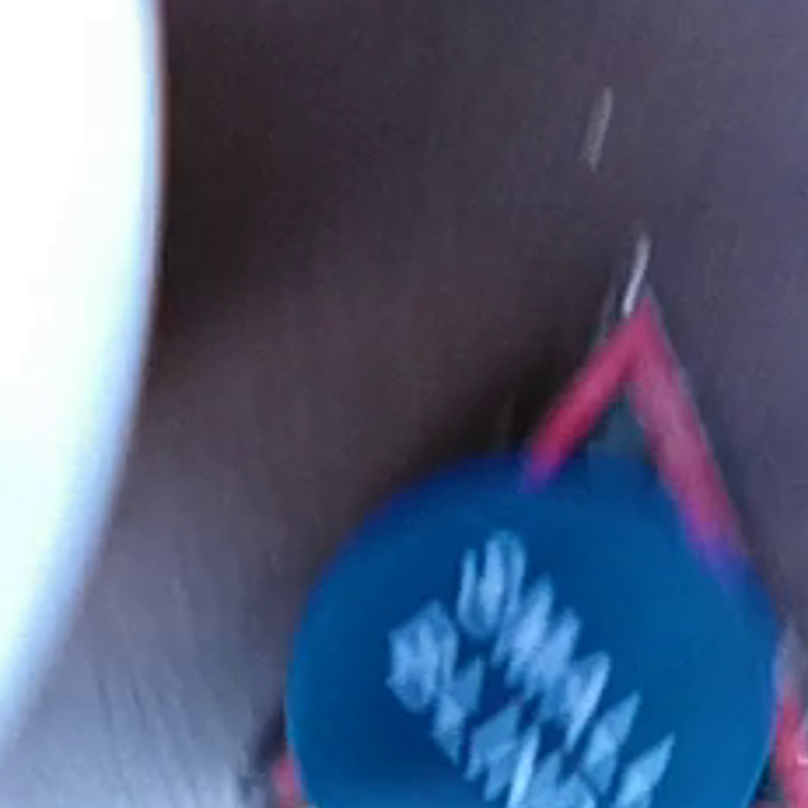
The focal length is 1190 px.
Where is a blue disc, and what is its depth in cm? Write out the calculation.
Location: (533, 683)
Opposite edges: (288, 694), (774, 694)
Apparent size = 774 - 288 = 486 px
Real size ≈ 4.8 cm
Depth = focal length · real size / apparent size = 1190 · 4.8 / 486 = 11.8 cm
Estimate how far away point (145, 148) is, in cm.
6.5
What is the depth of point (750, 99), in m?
0.119
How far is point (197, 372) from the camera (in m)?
0.123
